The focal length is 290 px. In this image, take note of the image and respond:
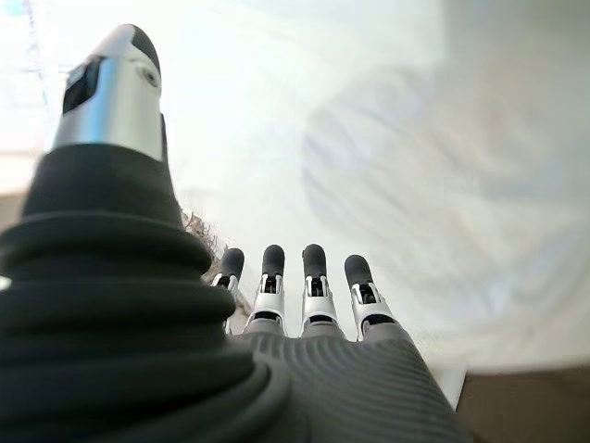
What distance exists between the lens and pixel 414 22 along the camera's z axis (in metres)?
0.265

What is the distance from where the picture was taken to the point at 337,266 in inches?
16.61

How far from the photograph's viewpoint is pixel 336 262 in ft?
1.387

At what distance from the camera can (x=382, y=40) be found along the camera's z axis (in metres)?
0.281

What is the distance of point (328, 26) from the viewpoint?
302 mm

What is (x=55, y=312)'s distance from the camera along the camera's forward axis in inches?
1.70

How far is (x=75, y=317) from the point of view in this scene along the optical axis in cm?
4.4

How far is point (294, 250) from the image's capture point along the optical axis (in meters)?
0.477
